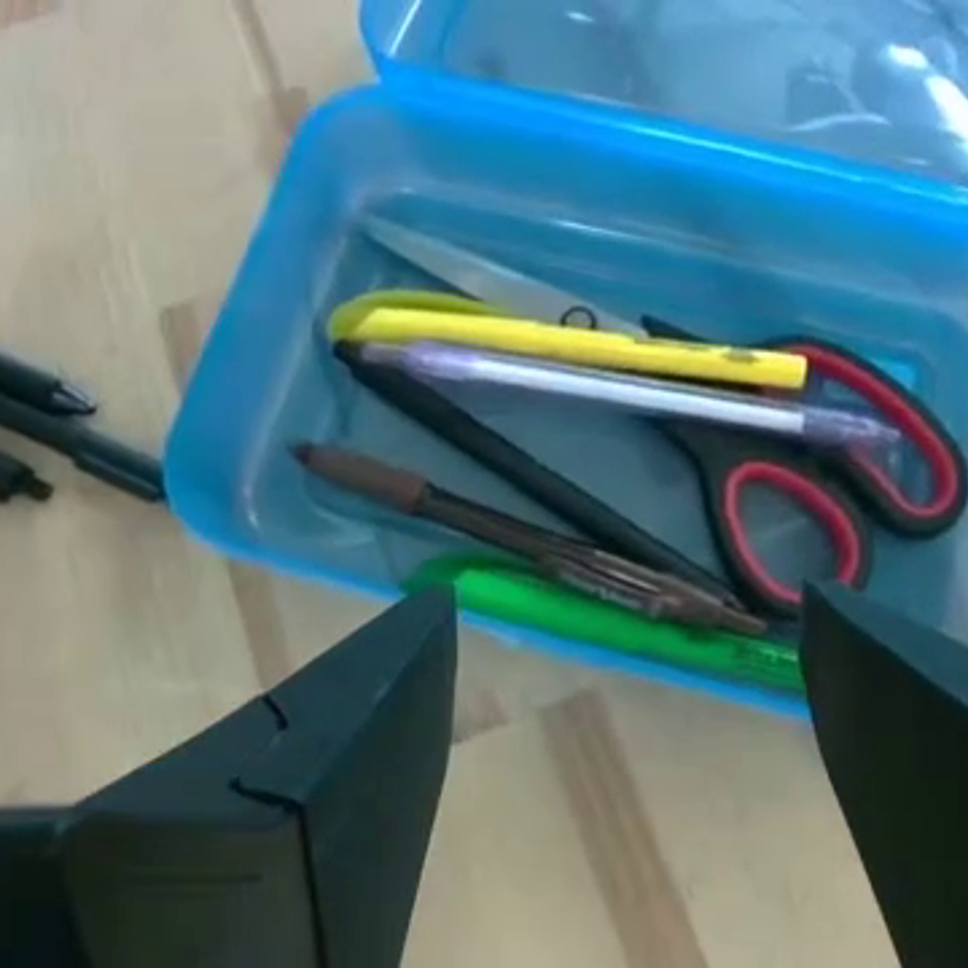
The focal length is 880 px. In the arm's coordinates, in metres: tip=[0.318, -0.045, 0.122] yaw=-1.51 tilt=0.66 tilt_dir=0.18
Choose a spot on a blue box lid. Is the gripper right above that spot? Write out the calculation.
Blue box lid: at (789, 79)
Spot straight below the gripper: (650, 695)
Gap right in the picture: about 0.049 m
Gap up in the picture: about 0.195 m
Picture right, in the arm's axes = (cos(yaw), sin(yaw)) = (cos(-1.51), sin(-1.51)) = (0.061, -0.998)
Picture up, in the arm's axes = (-sin(yaw), cos(yaw)) = (0.998, 0.061)
Move = gap right * picture right + gap up * picture up = 0.049 * (0.061, -0.998) + 0.195 * (0.998, 0.061) = (0.198, -0.037) m
New position = tip + move = (0.318, -0.045) + (0.198, -0.037) = (0.516, -0.082) m
Length of the move = sqrt(0.198^2 + (-0.037)^2) = 0.201 m
Lined up (within 0.02 m)? 0.201 >= 0.02, so no
